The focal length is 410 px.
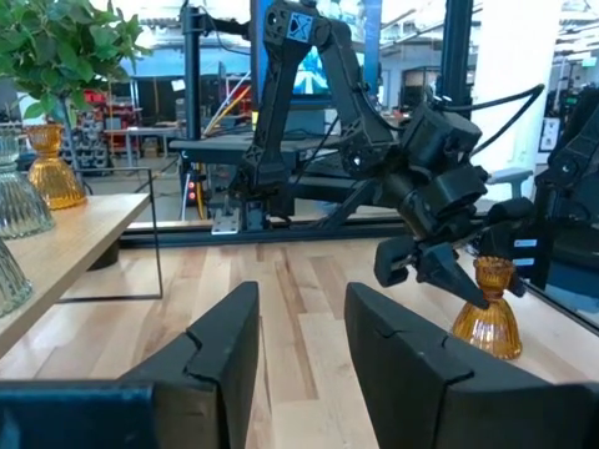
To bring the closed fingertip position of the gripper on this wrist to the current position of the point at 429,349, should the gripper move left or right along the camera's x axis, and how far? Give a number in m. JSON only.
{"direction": "right", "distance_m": 0.021}

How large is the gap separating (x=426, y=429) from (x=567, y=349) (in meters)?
0.483

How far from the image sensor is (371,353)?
87 mm

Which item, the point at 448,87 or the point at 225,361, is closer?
the point at 225,361

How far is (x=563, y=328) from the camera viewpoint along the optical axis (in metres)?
0.492

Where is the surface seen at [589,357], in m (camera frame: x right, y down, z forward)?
(0.303, 0.140, 0.445)

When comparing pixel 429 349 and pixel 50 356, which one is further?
pixel 50 356

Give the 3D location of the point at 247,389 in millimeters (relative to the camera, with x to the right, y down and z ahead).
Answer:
(-11, 35, 83)

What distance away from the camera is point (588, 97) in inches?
31.72

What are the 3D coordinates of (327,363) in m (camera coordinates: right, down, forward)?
(0.028, 0.145, 0.422)

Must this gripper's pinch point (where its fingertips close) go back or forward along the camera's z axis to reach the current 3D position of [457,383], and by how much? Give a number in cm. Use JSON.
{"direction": "back", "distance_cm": 5.0}

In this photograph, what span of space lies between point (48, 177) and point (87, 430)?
63.0 cm

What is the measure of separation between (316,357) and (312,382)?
0.125 ft

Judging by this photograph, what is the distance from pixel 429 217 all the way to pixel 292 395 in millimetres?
221

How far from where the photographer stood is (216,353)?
0.214 feet

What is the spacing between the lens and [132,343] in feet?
1.452

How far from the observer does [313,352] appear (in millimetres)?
438

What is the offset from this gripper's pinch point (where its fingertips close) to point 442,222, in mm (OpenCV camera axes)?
(142, -22, 310)

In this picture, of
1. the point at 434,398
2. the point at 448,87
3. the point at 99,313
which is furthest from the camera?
the point at 448,87

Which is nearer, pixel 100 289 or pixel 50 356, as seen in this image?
pixel 50 356

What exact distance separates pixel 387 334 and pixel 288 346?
1.264ft

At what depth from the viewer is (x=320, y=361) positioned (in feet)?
1.396

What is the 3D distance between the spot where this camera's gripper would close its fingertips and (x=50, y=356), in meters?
0.426

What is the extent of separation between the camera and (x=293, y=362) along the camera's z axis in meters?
0.421

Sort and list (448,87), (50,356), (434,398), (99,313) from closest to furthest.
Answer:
(434,398)
(50,356)
(99,313)
(448,87)

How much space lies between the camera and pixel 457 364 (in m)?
0.065

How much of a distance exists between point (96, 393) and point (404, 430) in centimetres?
5.8
